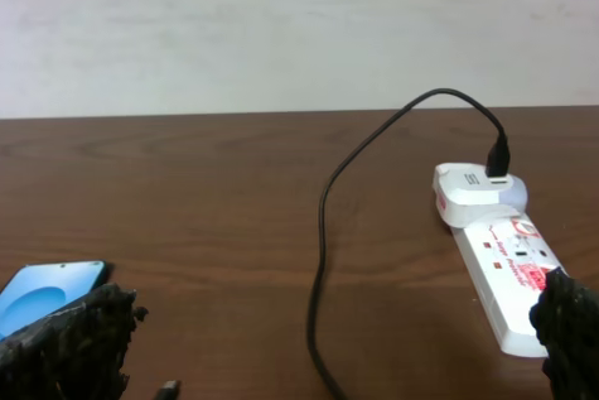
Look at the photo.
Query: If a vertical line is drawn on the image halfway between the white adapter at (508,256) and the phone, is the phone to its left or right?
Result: left
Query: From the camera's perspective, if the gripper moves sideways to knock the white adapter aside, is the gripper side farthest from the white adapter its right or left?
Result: left
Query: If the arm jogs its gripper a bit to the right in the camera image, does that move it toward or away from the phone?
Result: away from
